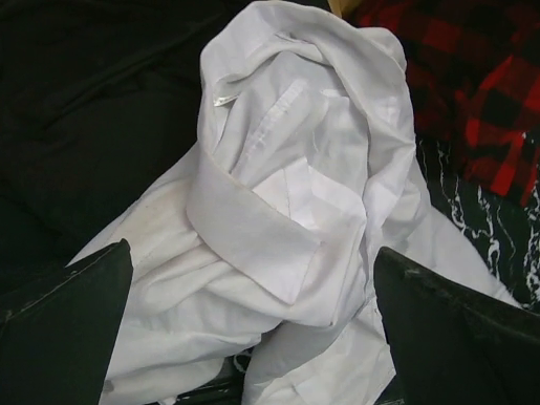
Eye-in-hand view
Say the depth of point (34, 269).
27.8cm
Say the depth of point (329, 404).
50.4cm
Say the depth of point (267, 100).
27.9cm
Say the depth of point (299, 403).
49.5cm
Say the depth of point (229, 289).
27.0cm
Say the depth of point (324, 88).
32.6cm
